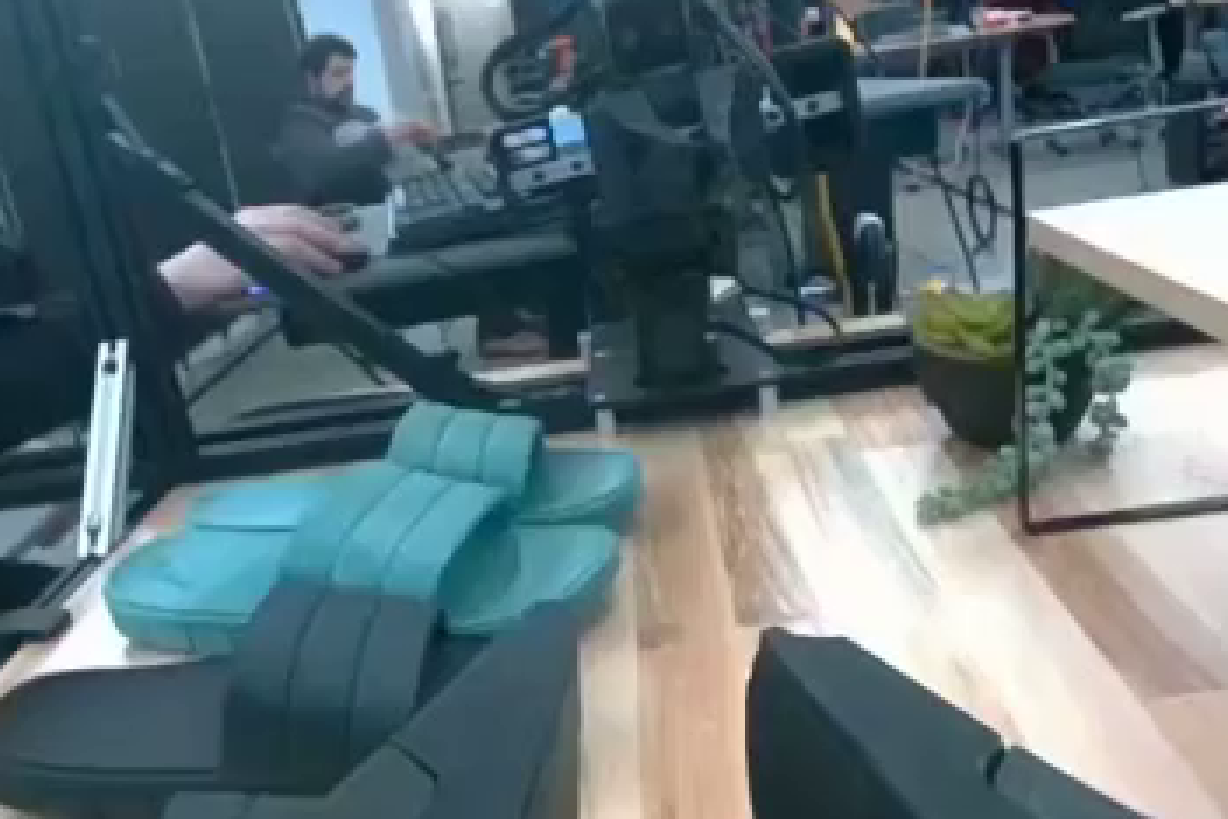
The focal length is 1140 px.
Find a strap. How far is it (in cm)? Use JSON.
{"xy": [460, 442], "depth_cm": 58.9}
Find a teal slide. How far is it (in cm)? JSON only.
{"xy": [397, 530], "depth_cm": 50.6}
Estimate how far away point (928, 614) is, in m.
0.474
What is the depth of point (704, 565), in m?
0.549
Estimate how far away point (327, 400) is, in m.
0.884
